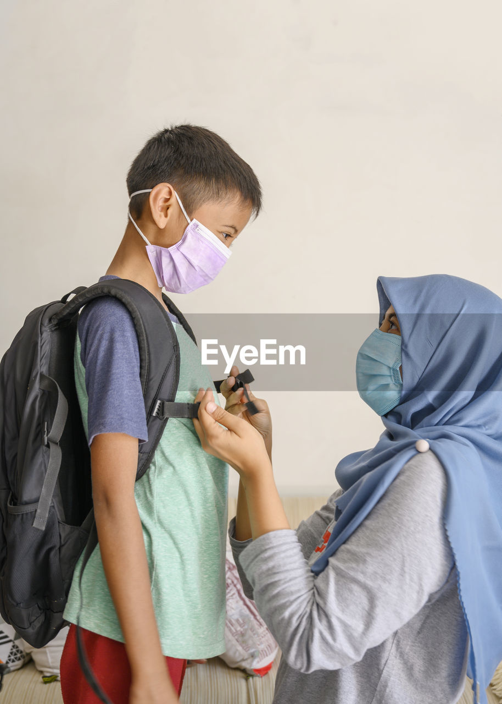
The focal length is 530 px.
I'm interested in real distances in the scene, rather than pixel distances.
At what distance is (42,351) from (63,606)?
419 millimetres

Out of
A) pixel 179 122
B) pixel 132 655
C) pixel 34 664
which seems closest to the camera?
pixel 132 655

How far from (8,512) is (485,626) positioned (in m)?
0.76

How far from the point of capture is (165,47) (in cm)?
196

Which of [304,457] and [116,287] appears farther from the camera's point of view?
[304,457]

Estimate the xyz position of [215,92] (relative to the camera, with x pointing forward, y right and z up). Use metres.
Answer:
(1.99, -0.13, 0.98)

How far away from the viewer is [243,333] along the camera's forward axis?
207 cm

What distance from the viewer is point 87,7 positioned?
76.6 inches

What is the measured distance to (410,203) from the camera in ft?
6.79

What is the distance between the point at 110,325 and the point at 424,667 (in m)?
0.72

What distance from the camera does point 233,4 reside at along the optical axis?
1962 mm

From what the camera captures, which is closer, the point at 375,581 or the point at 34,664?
the point at 375,581

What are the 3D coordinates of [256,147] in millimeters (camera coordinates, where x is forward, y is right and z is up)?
(2018, 20, 780)

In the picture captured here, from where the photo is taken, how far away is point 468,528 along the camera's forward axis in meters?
0.77

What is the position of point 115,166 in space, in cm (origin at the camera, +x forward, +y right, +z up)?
(197, -51, 69)

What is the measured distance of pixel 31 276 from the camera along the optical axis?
1986 mm

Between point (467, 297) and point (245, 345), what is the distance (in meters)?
1.20

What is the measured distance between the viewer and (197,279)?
3.40 ft

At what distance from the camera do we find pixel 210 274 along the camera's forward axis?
1.04 metres

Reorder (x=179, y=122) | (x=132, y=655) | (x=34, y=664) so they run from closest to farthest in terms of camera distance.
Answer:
(x=132, y=655)
(x=34, y=664)
(x=179, y=122)

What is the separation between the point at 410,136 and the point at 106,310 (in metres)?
1.69

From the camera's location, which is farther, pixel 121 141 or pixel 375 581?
pixel 121 141

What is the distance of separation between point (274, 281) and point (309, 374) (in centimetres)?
40
